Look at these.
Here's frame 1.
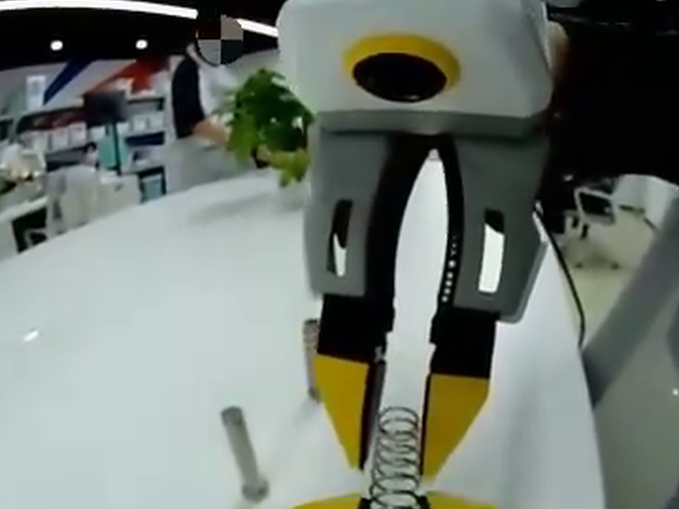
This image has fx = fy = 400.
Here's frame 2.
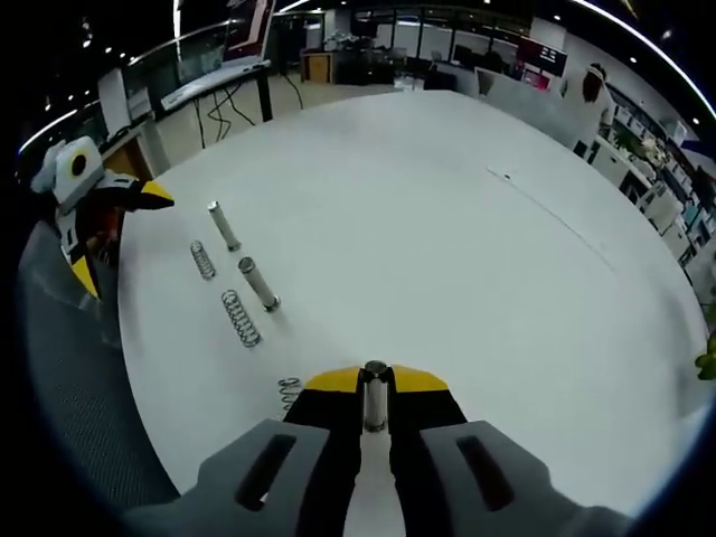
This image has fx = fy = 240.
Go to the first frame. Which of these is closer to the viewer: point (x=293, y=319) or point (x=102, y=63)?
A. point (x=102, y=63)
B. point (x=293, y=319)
B.
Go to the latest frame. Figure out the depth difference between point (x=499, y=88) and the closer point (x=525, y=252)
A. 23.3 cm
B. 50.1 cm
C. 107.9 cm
B.
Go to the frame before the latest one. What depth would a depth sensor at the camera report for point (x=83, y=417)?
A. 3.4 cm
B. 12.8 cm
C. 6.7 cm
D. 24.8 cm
D.
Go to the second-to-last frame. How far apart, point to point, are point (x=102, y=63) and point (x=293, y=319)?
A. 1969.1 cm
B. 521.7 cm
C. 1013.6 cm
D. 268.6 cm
B.
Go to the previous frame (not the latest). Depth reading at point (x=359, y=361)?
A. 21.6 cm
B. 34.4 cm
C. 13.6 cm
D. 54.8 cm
C.
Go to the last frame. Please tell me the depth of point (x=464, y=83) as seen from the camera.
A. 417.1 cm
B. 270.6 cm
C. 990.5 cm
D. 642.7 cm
B.
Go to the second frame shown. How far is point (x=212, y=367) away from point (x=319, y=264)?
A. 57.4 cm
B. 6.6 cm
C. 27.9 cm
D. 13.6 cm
D.
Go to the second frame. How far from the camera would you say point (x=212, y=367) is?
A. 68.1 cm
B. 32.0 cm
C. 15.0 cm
C.
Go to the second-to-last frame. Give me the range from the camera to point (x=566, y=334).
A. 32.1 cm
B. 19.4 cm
A.
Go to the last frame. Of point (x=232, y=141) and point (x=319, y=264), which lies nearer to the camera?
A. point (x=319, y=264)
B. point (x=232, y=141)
A.
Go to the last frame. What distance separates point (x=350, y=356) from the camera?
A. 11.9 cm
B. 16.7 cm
B.
